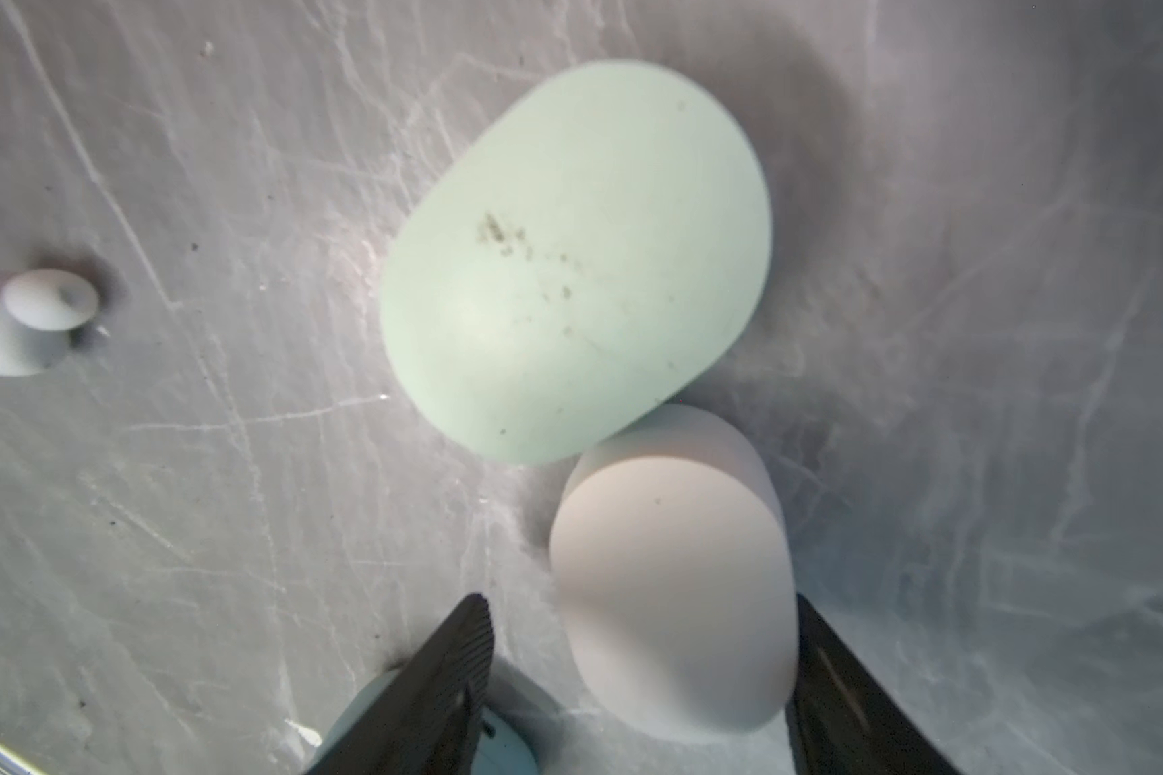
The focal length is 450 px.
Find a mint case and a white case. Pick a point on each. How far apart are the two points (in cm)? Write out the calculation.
Mint case: pixel (574, 260), depth ≈ 5.8 cm
White case: pixel (673, 581), depth ≈ 7.4 cm
Gap across the image ≈ 4.8 cm
Depth gap = 7.4 − 5.8 = 1.6 cm
Total distance = √(gap across the image² + depth gap²) = √(4.8² + 1.6²) = 5.1 cm
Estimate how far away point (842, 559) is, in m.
0.097
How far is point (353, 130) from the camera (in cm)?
8.3
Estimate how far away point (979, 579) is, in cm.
9.4
